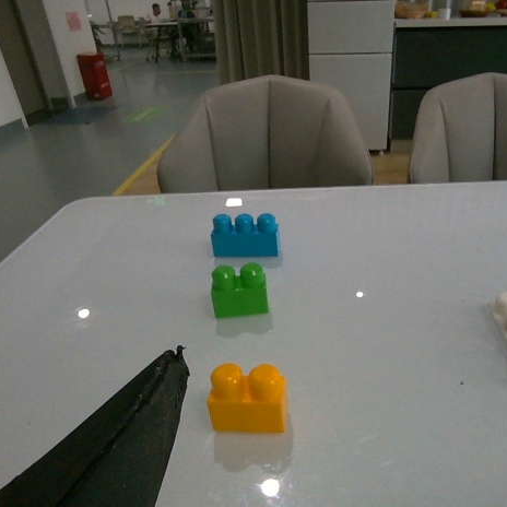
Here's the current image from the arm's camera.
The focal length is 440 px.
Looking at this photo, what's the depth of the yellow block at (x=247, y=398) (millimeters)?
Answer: 367 mm
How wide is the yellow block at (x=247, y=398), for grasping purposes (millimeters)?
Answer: 67 mm
